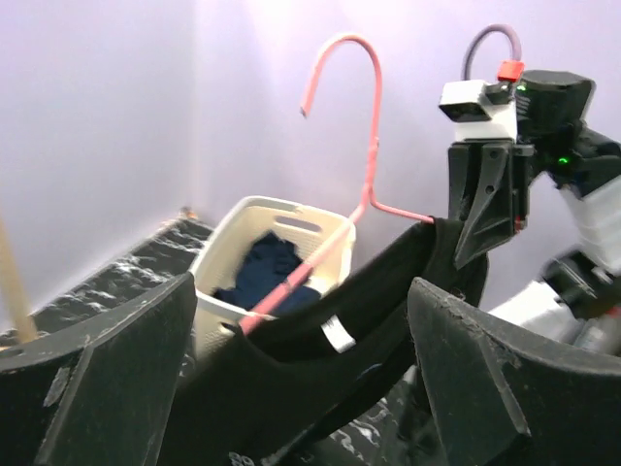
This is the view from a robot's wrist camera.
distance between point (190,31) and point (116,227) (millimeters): 514
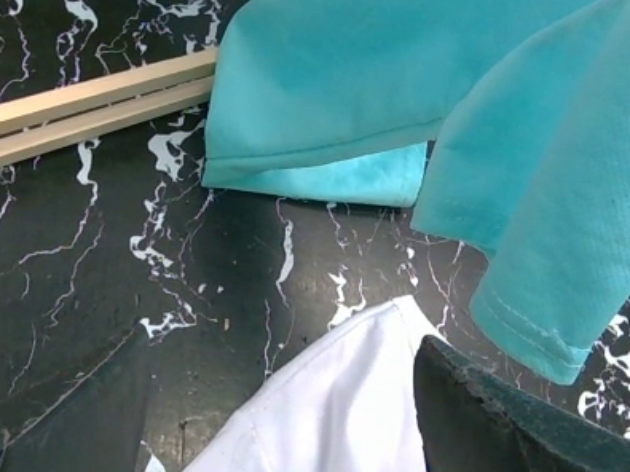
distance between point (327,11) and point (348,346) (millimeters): 200
